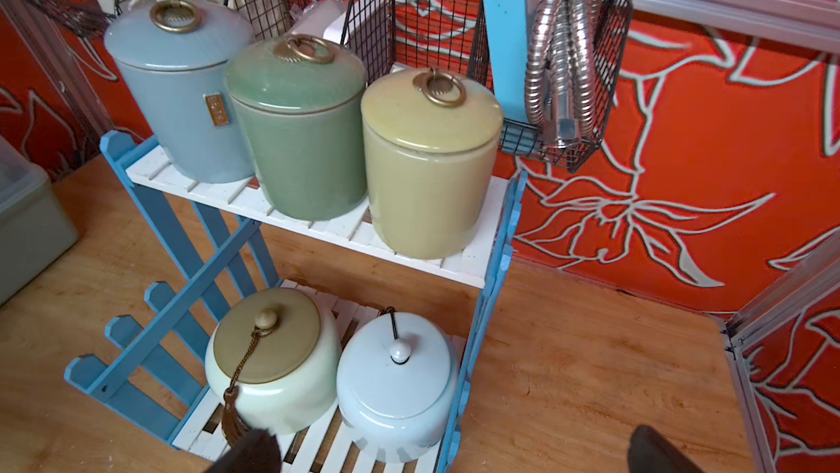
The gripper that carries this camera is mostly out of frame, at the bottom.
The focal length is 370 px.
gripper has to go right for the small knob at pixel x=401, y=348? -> no
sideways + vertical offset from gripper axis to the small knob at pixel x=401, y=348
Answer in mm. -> 47 to the left, 146 down
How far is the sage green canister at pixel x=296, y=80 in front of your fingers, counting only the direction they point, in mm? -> 148
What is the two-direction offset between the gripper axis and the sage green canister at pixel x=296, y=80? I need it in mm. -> 85 to the left, 71 up
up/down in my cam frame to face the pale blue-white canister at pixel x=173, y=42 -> up
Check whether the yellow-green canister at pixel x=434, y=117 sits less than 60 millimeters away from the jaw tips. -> no
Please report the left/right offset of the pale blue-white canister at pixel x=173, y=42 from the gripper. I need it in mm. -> 161 to the left
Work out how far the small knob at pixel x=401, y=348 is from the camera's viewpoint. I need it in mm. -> 337
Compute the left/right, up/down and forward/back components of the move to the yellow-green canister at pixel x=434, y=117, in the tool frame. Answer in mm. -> 10 to the left, 57 up, 127 forward
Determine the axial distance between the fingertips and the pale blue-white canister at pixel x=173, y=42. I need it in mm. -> 170
